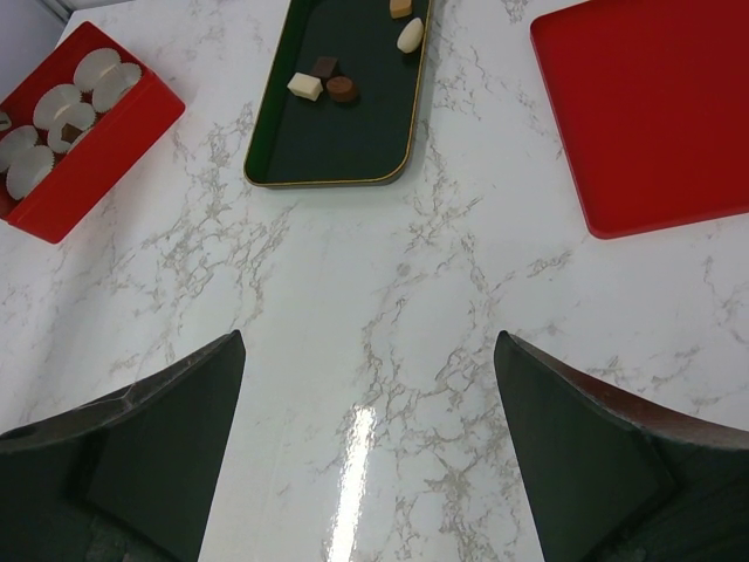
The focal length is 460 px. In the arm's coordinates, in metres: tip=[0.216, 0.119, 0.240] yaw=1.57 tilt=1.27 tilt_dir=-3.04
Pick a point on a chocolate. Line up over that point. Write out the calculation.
Chocolate: pixel (342, 90)
Going straight down, the gripper lands at: (464, 417)
Offset right in the image ≈ -0.098 m
Offset up in the image ≈ 0.337 m
Image right, in the arm's axes = (cos(yaw), sin(yaw)) = (cos(1.57), sin(1.57)) = (0.001, 1.000)
Image up, in the arm's axes = (-sin(yaw), cos(yaw)) = (-1.000, 0.001)
Move = offset right × image right + offset up × image up = -0.098 × (0.001, 1.000) + 0.337 × (-1.000, 0.001) = (-0.337, -0.098) m
Goal = tip + move = (0.216, 0.119) + (-0.337, -0.098) = (-0.121, 0.021) m
Distance to move = √((-0.337)² + (-0.098)²) = 0.351 m
Lined up before moving (within 0.02 m)? 0.351 ≥ 0.02, so no
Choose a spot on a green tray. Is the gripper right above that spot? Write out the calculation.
Green tray: pixel (323, 141)
Going straight down, the gripper lands at: (464, 417)
Offset right in the image ≈ -0.125 m
Offset up in the image ≈ 0.291 m
Image right, in the arm's axes = (cos(yaw), sin(yaw)) = (cos(1.57), sin(1.57)) = (0.001, 1.000)
Image up, in the arm's axes = (-sin(yaw), cos(yaw)) = (-1.000, 0.001)
Move = offset right × image right + offset up × image up = -0.125 × (0.001, 1.000) + 0.291 × (-1.000, 0.001) = (-0.291, -0.125) m
Goal = tip + move = (0.216, 0.119) + (-0.291, -0.125) = (-0.075, -0.006) m
Distance to move = √((-0.291)² + (-0.125)²) = 0.317 m
Lined up (within 0.02 m)? 0.317 ≥ 0.02, so no
